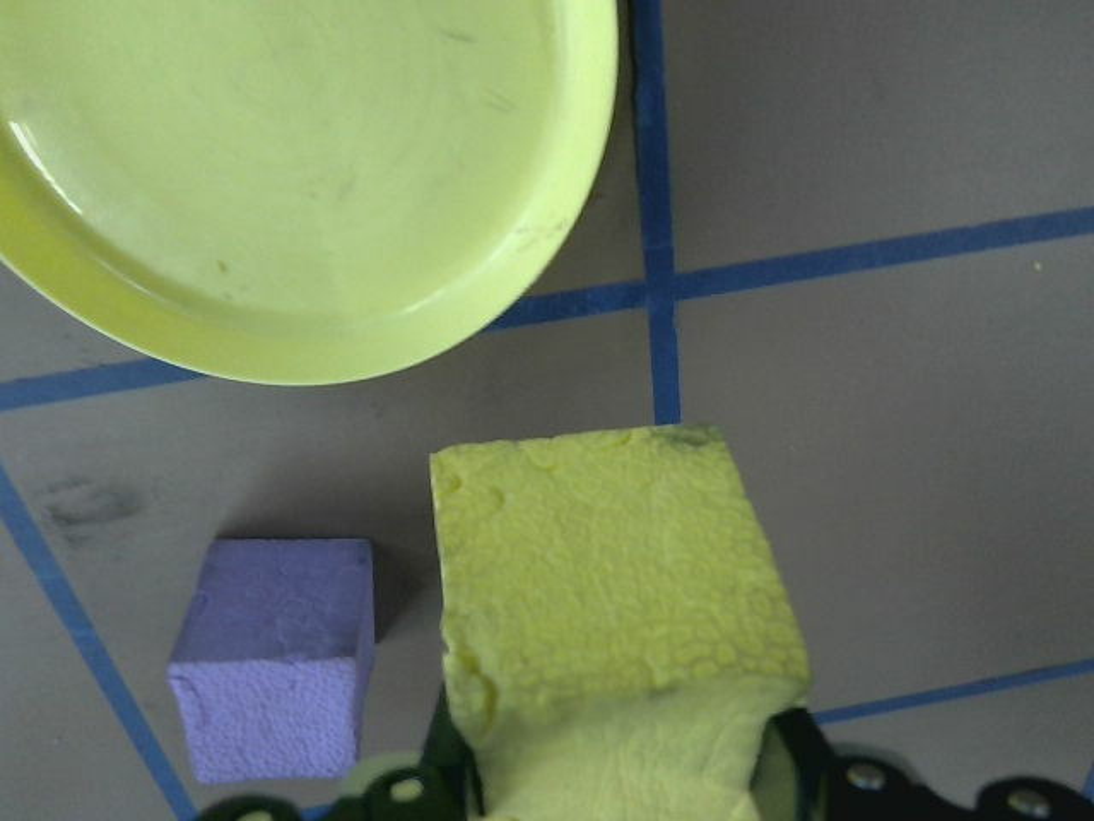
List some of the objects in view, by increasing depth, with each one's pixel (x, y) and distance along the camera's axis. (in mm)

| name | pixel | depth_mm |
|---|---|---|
| yellow plate | [294, 192] | 226 |
| purple foam block | [270, 664] | 239 |

